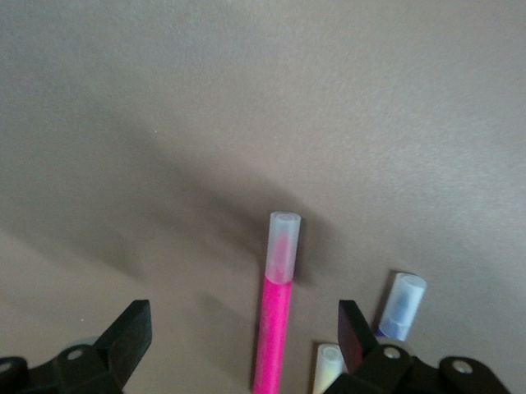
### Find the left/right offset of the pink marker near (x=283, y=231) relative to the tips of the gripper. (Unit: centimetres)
right: 2.0 centimetres

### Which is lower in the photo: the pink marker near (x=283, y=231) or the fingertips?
the fingertips

